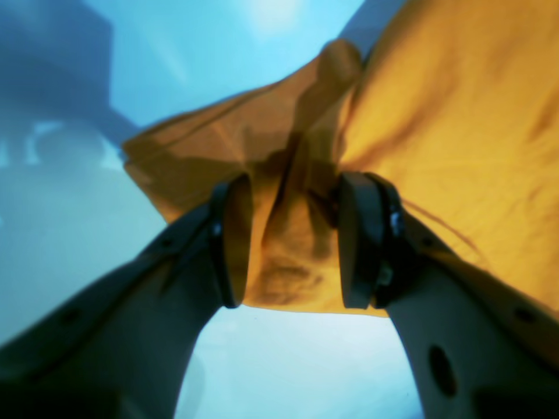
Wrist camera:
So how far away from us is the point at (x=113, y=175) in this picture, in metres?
0.131m

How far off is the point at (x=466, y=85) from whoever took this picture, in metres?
0.125m

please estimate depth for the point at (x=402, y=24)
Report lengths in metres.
0.118m

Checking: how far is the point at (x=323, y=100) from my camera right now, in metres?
0.126m

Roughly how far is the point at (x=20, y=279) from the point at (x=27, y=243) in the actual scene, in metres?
0.019m

